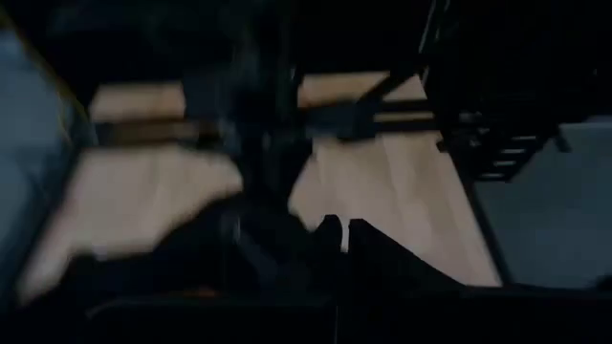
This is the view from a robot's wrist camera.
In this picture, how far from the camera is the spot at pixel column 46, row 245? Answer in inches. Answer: Around 20.0 in
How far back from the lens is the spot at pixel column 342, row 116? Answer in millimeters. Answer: Around 239 mm
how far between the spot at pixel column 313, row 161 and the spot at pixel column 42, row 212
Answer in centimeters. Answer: Around 48.8 cm
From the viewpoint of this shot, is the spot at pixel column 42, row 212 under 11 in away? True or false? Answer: False
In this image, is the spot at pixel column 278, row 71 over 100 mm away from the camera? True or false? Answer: True
